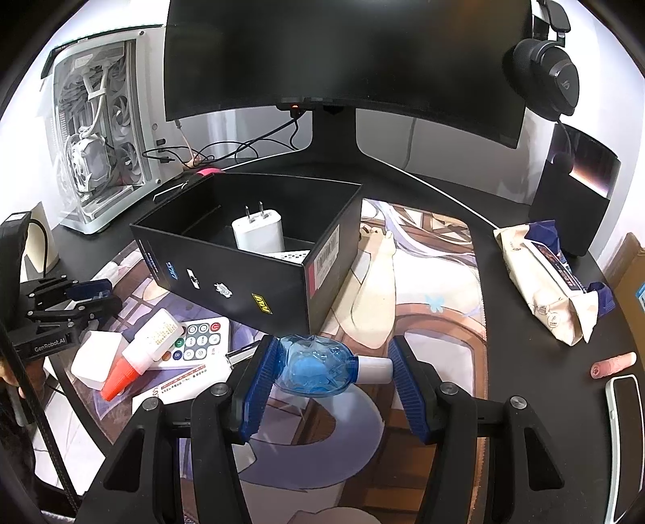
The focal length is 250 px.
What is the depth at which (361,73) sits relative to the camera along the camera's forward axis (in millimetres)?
226

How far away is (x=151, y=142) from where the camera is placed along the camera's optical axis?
348 mm

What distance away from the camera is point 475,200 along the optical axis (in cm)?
37.4

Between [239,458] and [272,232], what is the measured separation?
0.170m

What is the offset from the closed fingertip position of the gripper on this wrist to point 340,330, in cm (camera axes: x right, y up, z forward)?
(0.3, 0.1, 4.7)

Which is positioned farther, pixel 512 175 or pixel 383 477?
pixel 512 175

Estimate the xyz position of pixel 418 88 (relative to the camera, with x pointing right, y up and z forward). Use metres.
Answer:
(0.102, 0.233, 0.219)

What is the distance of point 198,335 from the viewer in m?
0.159

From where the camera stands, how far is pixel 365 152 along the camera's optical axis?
46.2cm

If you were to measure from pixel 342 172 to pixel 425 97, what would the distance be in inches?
8.78

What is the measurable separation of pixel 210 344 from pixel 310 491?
0.116m

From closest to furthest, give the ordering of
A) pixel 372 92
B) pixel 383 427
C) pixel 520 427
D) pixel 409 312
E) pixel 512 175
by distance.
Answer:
pixel 520 427
pixel 383 427
pixel 409 312
pixel 372 92
pixel 512 175

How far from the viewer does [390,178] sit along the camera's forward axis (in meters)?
0.401

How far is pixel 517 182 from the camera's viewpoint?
1.323 feet

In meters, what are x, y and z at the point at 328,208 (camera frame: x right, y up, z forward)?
(-0.005, 0.065, 0.217)

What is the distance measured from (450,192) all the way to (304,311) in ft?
1.245

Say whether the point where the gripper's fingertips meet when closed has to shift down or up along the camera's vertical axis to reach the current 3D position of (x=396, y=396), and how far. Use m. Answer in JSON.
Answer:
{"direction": "down", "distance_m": 0.035}

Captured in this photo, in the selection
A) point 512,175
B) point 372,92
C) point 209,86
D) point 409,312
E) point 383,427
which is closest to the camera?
point 383,427

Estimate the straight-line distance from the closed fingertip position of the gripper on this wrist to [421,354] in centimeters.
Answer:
6.9

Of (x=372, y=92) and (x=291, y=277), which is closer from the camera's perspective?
(x=291, y=277)

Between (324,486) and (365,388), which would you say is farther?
(365,388)

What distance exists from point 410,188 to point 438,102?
0.165m

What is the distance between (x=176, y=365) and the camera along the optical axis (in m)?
0.139

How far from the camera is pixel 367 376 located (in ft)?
0.346

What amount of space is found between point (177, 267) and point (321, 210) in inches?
5.32

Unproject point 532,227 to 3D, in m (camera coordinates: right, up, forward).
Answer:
(0.243, 0.065, 0.226)

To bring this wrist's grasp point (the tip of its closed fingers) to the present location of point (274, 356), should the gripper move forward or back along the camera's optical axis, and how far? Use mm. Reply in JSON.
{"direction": "back", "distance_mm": 27}
